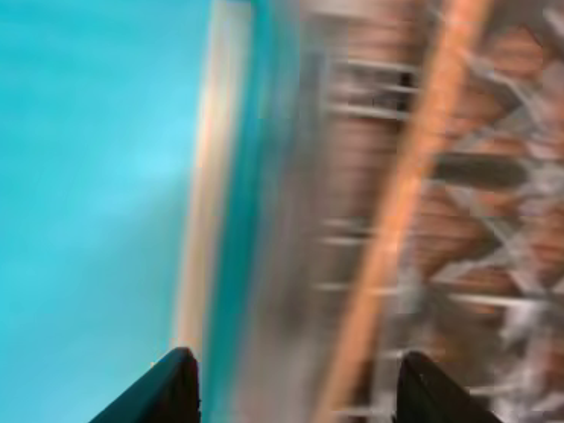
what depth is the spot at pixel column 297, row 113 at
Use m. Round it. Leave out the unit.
0.19

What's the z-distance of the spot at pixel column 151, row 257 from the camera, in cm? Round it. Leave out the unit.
21

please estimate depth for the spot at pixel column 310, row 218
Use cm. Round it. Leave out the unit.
20

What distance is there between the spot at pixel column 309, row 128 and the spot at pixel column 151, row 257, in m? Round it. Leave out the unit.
0.08

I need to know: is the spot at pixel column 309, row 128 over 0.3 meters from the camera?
nope

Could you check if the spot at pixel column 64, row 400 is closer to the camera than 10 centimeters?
nope

